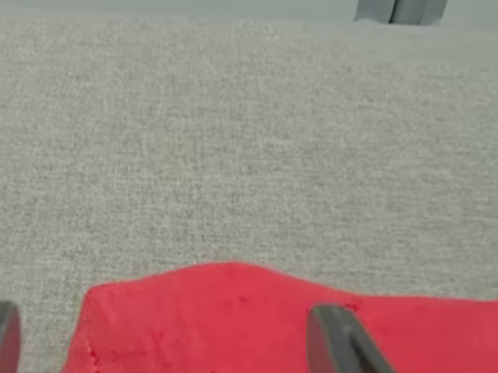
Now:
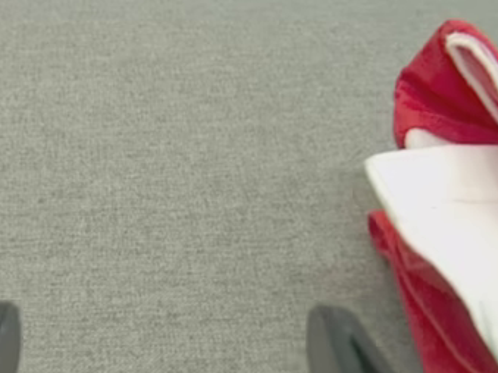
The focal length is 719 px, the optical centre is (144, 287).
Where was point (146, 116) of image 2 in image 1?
[352, 244]
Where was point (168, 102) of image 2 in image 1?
[378, 222]
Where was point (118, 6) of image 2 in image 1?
[285, 56]
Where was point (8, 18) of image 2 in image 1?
[152, 63]
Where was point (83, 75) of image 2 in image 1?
[260, 167]
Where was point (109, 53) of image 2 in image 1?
[289, 133]
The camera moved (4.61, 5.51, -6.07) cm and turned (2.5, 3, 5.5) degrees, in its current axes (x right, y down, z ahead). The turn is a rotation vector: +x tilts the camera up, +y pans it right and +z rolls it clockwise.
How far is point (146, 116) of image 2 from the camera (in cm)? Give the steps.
Same point in image 1: (352, 244)
Lens distortion: small
Without the rotation = (352, 244) rotated by (-2.5, -3, -5.5) degrees = (308, 258)
Parallax in x = 308 - 146 = 162 px
Pixels from centre = 308 - 144 = 164 px
Depth = (focal length × move right - pixels from centre × move ahead) / parallax = (719 × 4.61 - 164 × (-6.07)) / 162 = (3314.59 - (-995.48)) / 162 = 4310.07 / 162 = 26.6 cm
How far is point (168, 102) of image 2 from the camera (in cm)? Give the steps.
Same point in image 1: (378, 222)
Lens distortion: small
Without the rotation = (378, 222) rotated by (-2.5, -3, -5.5) degrees = (331, 234)
Parallax in x = 331 - 168 = 163 px
Pixels from centre = 331 - 144 = 187 px
Depth = (focal length × move right - pixels from centre × move ahead) / parallax = (719 × 4.61 - 187 × (-6.07)) / 163 = (3314.59 - (-1135.09)) / 163 = 4449.68 / 163 = 27.3 cm
